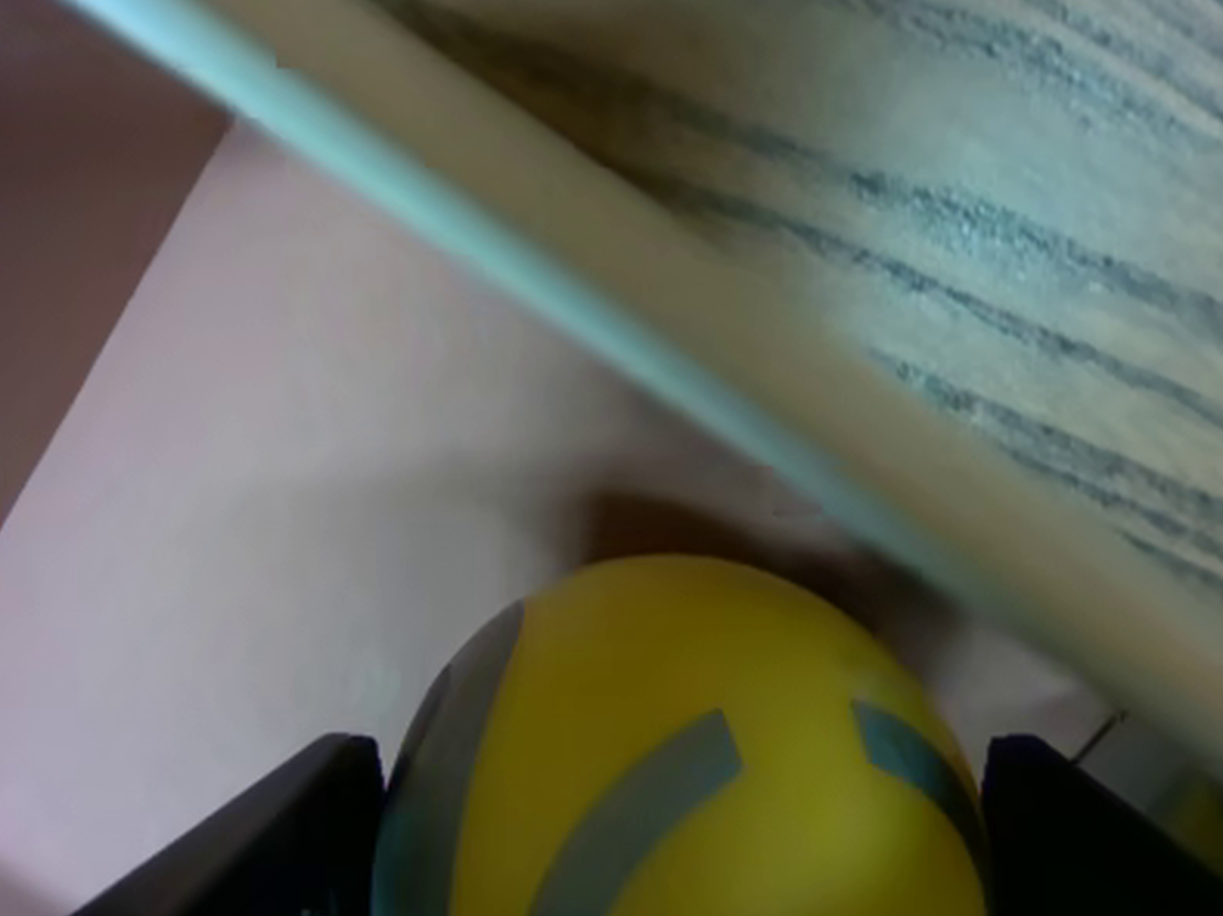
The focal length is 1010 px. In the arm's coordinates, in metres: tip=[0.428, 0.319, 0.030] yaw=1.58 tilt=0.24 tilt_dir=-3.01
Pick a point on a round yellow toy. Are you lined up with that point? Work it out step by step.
Round yellow toy: at (684, 802)
Where the gripper would land: (662, 794)
Gap right in the image ≈ 0.002 m
Gap up in the image ≈ 0.009 m
Image right, in the arm's axes = (cos(yaw), sin(yaw)) = (cos(1.58), sin(1.58)) = (-0.009, 1.000)
Image up, in the arm's axes = (-sin(yaw), cos(yaw)) = (-1.000, -0.009)
Move = gap right × image right + gap up × image up = 0.002 × (-0.009, 1.000) + 0.009 × (-1.000, -0.009) = (-0.009, 0.002) m
Target = tip + move = (0.428, 0.319) + (-0.009, 0.002) = (0.419, 0.321) m
Distance to move = √((-0.009)² + 0.002²) = 0.009 m
Lined up (within 0.02 m)? 0.009 < 0.02, so yes
